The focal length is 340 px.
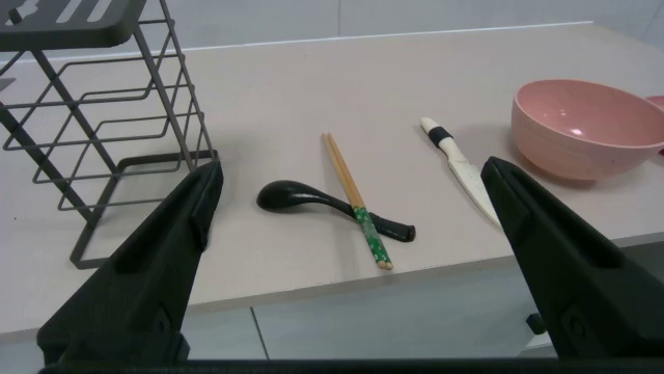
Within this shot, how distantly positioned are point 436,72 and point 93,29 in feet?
1.802

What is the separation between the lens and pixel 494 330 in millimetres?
458

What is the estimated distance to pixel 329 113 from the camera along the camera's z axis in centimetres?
50.8

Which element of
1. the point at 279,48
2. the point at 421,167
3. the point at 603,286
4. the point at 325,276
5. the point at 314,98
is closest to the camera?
the point at 603,286

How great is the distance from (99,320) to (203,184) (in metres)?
0.053

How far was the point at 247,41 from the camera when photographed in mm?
733

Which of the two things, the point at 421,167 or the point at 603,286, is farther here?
the point at 421,167

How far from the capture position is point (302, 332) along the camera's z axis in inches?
14.35

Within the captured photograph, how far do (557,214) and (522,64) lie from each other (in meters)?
0.671

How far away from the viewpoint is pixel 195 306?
0.286 m

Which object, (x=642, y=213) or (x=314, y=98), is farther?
(x=314, y=98)

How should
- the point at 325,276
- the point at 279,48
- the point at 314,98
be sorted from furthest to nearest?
the point at 279,48 → the point at 314,98 → the point at 325,276

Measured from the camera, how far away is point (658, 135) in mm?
351

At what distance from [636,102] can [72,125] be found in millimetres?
726

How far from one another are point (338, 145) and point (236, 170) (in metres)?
0.134

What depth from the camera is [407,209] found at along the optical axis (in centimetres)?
35.8

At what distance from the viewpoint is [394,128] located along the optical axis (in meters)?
0.475

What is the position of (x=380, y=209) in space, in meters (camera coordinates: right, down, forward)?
(0.054, 0.018, 0.359)

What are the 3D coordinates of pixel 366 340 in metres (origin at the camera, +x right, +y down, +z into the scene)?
(0.045, 0.176, 0.406)

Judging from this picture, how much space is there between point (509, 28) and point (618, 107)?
19.75 inches

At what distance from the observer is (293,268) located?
307mm

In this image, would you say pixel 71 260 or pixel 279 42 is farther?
pixel 279 42

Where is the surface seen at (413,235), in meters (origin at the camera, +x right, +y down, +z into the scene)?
(0.080, 0.041, 0.324)
